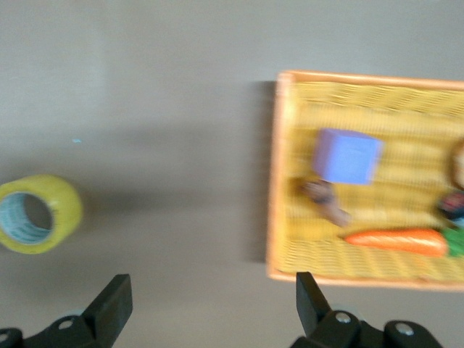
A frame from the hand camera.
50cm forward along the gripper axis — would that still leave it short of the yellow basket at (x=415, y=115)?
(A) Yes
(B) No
(B)
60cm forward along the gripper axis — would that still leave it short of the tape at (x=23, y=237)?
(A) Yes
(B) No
(B)
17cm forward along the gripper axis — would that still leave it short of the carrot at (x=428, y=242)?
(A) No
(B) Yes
(B)
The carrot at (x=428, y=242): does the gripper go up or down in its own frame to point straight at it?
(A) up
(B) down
(B)
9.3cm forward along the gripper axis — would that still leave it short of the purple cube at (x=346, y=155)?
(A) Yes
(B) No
(A)
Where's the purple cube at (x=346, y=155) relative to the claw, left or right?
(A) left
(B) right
(B)
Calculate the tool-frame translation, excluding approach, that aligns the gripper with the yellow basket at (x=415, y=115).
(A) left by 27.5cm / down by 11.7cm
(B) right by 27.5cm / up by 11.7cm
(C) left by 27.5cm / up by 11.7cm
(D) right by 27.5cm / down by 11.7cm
(B)
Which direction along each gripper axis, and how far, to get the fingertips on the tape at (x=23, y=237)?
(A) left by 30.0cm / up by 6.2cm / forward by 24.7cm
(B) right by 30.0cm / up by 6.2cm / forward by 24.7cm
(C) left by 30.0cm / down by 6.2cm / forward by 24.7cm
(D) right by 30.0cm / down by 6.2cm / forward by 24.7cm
(C)
